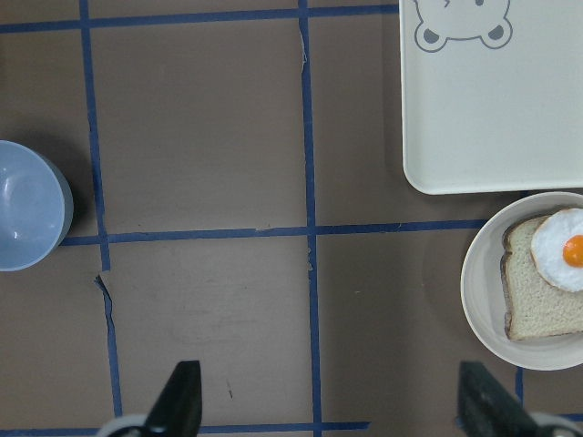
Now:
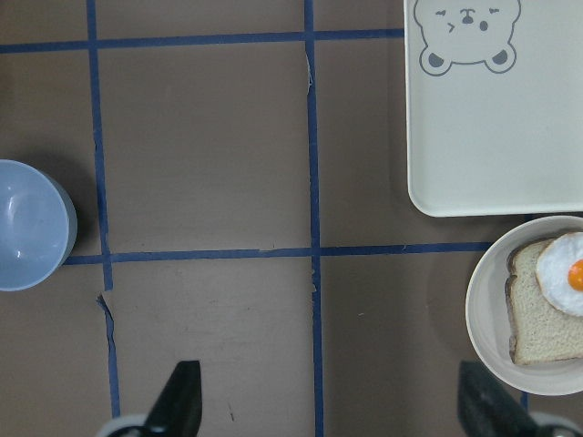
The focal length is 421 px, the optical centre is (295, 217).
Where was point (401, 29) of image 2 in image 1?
[395, 5]
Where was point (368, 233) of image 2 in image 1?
[364, 211]
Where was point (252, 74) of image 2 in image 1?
[246, 52]
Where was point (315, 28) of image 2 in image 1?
[309, 5]
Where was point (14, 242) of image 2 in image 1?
[10, 223]
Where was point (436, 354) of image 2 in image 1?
[432, 331]
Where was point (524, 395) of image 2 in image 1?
[519, 370]
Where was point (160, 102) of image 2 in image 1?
[154, 81]
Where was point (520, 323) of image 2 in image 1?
[515, 299]
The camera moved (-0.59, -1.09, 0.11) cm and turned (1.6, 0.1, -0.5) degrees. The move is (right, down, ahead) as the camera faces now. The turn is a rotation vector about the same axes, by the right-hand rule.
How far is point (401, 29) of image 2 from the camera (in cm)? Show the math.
Same point in image 1: (395, 5)
Lens distortion: small
With the camera's turn undone = (395, 5) rotated by (-1.6, -0.1, 0.5) degrees = (395, 20)
Disparity in y = 20 - 29 = -9 px, too small to triangulate
Depth by eye ≈ 46.1 cm
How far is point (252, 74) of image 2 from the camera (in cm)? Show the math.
Same point in image 1: (246, 52)
Lens distortion: small
With the camera's turn undone = (246, 52) rotated by (-1.6, -0.1, 0.5) degrees = (247, 65)
Disparity in y = 65 - 74 = -9 px, too small to triangulate
Depth by eye ≈ 46.8 cm
